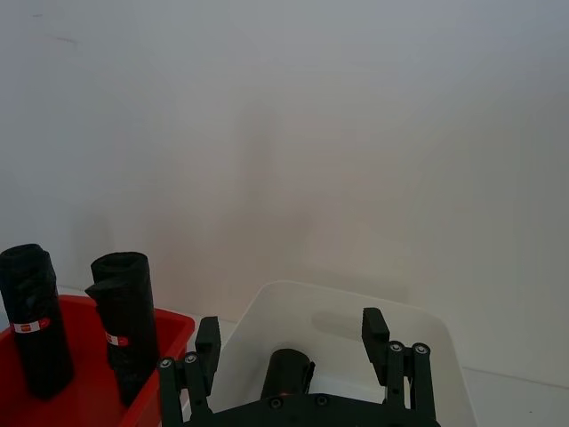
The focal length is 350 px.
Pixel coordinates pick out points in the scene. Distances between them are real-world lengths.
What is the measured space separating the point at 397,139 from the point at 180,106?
9.60 inches

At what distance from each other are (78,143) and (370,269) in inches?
15.78

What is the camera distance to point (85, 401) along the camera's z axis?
358 millimetres

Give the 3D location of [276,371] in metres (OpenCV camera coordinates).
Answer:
(-0.007, 0.165, 0.365)

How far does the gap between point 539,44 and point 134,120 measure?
0.42m

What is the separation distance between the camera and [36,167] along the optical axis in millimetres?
473

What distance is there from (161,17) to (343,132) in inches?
9.04

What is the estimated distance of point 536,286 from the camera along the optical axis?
14.98 inches

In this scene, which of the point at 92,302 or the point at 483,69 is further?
the point at 92,302

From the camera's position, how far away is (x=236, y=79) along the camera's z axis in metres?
0.38

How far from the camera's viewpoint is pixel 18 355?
349 millimetres

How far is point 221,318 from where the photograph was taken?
1.646 feet

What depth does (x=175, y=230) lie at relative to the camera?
0.47m

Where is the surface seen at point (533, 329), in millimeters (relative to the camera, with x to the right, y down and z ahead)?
(289, 133, 400)

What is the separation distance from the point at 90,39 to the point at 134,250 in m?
0.27

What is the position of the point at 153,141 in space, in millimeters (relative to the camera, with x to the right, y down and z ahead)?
(-158, -88, 425)

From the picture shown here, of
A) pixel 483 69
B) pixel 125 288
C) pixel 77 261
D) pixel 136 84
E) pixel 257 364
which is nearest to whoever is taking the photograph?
pixel 125 288

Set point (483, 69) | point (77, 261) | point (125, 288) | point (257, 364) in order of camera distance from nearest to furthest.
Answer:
1. point (125, 288)
2. point (483, 69)
3. point (257, 364)
4. point (77, 261)

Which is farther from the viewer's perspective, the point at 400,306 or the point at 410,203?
the point at 410,203

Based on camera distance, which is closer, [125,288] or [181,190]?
[125,288]

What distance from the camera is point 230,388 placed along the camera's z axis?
0.30 m

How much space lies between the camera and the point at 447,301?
41.2cm

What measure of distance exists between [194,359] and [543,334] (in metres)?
0.43
